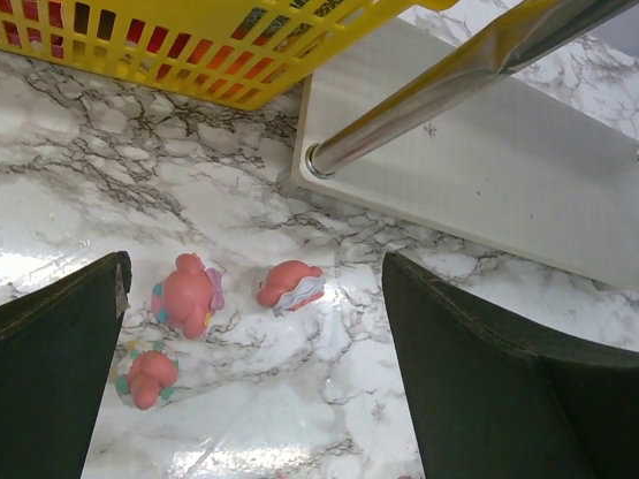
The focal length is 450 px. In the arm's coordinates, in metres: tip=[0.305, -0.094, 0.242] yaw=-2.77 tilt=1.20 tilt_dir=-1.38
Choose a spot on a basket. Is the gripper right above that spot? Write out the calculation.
Basket: at (213, 13)
Where the gripper would land: (143, 308)
Gap right in the picture ≈ 0.005 m
Gap up in the picture ≈ 0.161 m
Picture right, in the arm's axes = (cos(yaw), sin(yaw)) = (cos(-2.77), sin(-2.77)) = (-0.932, -0.363)
Picture up, in the arm's axes = (-sin(yaw), cos(yaw)) = (0.363, -0.932)
Move = gap right * picture right + gap up * picture up = 0.005 * (-0.932, -0.363) + 0.161 * (0.363, -0.932) = (0.054, -0.152) m
Target = tip + move = (0.305, -0.094) + (0.054, -0.152) = (0.359, -0.246) m
Length of the move = sqrt(0.054^2 + (-0.152)^2) = 0.161 m
Lined up (within 0.02 m)? 0.161 >= 0.02, so no
